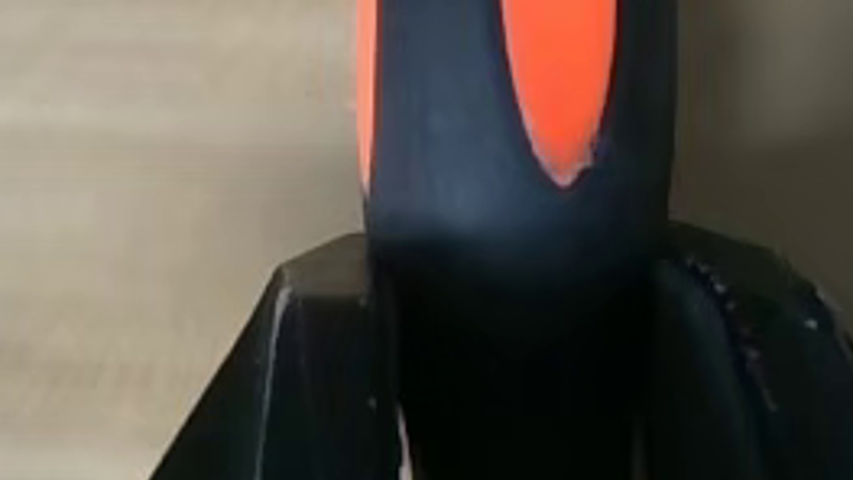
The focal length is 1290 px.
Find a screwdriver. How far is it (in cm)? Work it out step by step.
Pixel: (504, 192)
Edges: (364, 192), (666, 192)
Span in the image = 666 - 364 = 302 px
Actual span ≈ 2.1 cm
Distance = focal length × actual span / span in the image = 1290 × 2.1 / 302 = 9.0 cm
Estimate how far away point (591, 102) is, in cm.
8.7
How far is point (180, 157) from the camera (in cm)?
13.2
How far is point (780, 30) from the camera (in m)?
0.123
